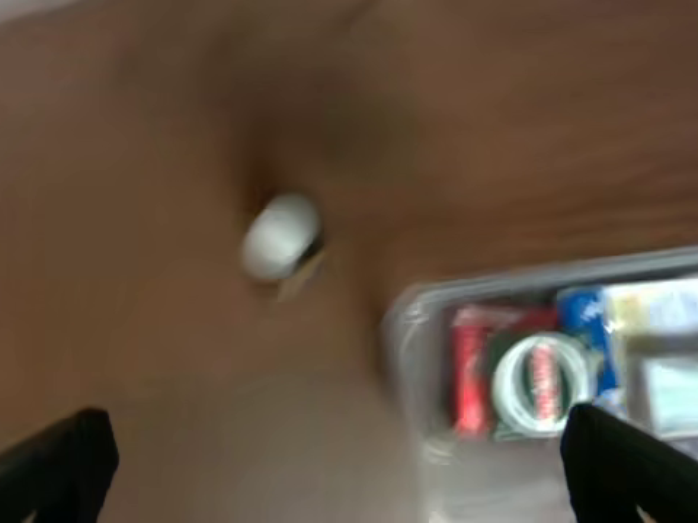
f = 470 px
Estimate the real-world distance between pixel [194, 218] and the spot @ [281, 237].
That's roughly 0.147 m.

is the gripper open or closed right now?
it's open, with its two dark fingers well apart.

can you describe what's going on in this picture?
it's a blurry view of a brown wooden-looking surface, with two dark gripper fingers at the bottom corners. a clear plastic container on the right holds some colorful items, including red and blue ones and a white ring shape. a small whitish rounded object sits by itself to the left of the container.

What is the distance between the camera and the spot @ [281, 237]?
0.254 m or so.

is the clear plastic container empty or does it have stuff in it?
it has stuff in it

